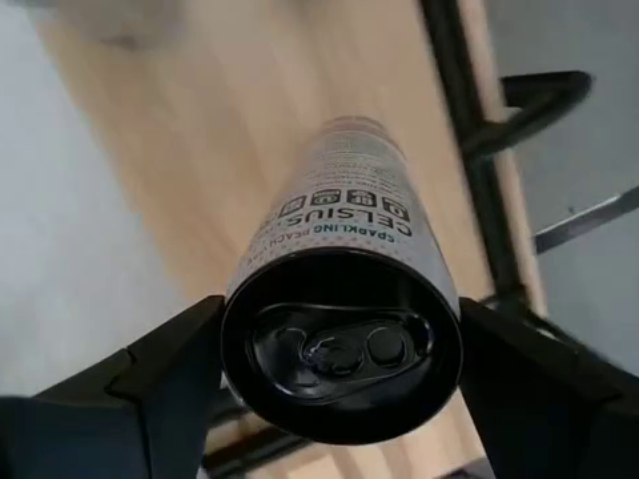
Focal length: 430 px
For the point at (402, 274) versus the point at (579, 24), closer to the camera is the point at (402, 274).
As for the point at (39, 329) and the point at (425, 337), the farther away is the point at (39, 329).
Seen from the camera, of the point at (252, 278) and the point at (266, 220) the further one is the point at (266, 220).
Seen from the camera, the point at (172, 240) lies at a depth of 25.9 cm.
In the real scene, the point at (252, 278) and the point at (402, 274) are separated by 3.1 cm, point to point.
